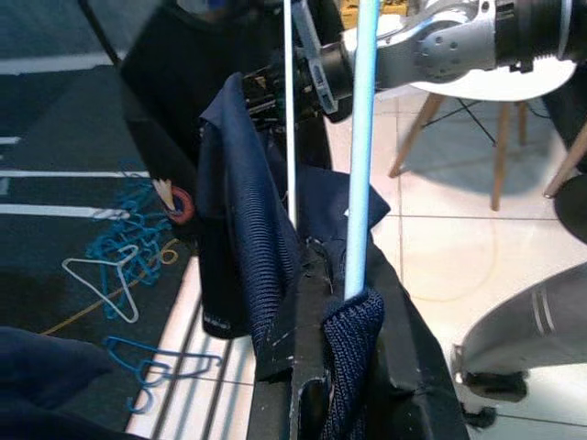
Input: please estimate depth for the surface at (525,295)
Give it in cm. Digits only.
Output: 47.4
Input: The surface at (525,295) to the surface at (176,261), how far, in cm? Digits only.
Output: 89.7
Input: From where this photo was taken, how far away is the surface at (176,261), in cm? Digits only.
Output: 109.2
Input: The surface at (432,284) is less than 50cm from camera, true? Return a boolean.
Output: false
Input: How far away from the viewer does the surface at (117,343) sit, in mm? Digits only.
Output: 954
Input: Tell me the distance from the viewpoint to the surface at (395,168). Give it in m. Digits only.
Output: 1.264
